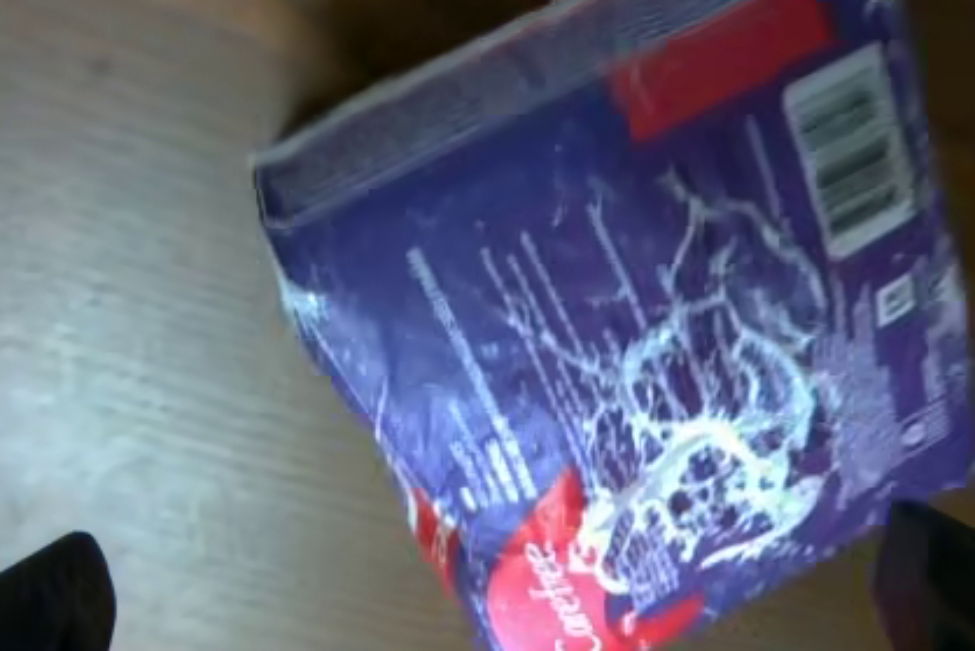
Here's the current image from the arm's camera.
hey which is nearer the gripper tips, the white barcode near (850, 155) or the purple packet near (642, 334)?
=> purple packet
